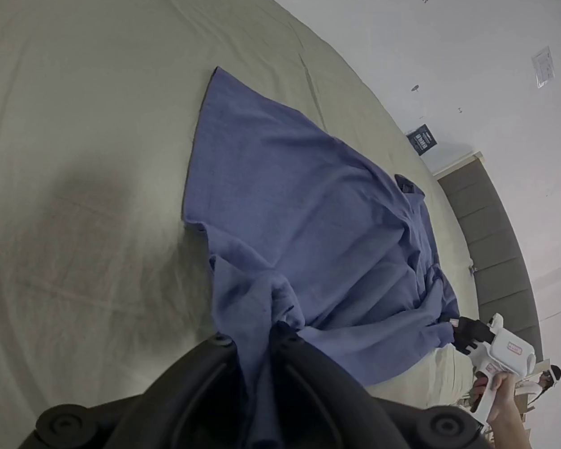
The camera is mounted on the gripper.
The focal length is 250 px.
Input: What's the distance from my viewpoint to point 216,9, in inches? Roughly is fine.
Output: roughly 12 in
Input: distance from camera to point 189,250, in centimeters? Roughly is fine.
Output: roughly 15 cm
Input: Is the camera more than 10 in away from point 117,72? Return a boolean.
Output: false
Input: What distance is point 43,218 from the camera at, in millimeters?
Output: roughly 95 mm
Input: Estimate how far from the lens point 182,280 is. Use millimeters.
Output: roughly 143 mm
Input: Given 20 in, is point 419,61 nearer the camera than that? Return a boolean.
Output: false
